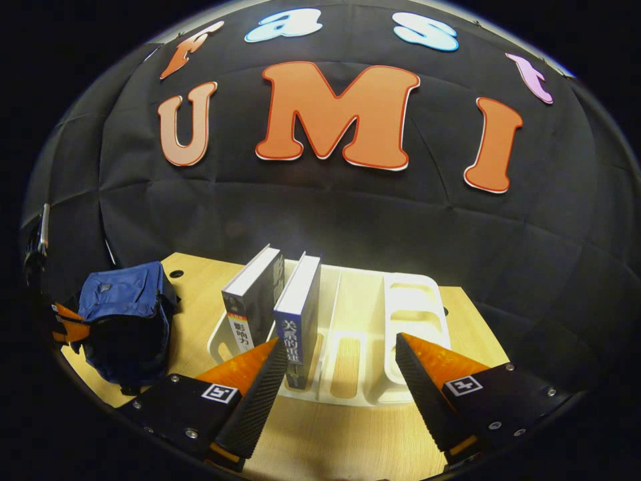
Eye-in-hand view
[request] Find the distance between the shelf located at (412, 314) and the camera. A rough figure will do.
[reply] The camera is 31 centimeters from the shelf located at (412, 314).
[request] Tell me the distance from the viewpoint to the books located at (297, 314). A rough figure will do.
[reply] The books located at (297, 314) sits about 20 centimeters away.
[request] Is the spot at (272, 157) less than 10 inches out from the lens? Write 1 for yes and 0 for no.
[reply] 0
